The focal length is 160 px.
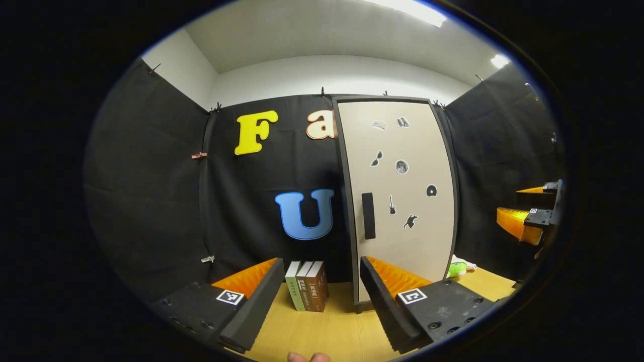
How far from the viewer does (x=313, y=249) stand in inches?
34.30

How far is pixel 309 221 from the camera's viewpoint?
35.18 inches

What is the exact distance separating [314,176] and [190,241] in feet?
2.745

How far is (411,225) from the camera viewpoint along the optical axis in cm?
42.5

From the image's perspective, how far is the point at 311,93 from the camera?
3.298 feet

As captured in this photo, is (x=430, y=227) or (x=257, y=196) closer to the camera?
(x=430, y=227)

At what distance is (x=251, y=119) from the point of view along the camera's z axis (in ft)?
3.018

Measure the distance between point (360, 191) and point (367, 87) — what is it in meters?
1.069

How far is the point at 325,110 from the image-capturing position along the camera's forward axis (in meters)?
0.967

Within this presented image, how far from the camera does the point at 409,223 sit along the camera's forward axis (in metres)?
0.426

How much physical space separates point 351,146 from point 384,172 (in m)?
0.132

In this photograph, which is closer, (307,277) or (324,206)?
(307,277)

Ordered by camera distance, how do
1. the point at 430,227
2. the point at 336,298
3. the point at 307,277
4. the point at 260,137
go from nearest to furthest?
the point at 430,227
the point at 307,277
the point at 336,298
the point at 260,137

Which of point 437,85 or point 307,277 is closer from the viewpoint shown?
point 307,277

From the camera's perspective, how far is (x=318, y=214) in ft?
2.954

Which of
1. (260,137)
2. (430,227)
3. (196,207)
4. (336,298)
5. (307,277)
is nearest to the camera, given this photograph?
(430,227)

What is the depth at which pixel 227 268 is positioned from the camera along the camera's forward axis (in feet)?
2.397

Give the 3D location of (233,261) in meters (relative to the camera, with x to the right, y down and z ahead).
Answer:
(-0.526, 0.542, 0.762)

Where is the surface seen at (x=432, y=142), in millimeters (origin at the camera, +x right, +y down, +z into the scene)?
(379, -155, 435)

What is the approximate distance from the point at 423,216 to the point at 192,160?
1.153 meters

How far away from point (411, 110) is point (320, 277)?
2.658 feet

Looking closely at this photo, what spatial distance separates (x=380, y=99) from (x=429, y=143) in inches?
9.55

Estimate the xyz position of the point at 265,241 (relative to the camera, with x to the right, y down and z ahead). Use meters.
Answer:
(-0.316, 0.385, 0.837)
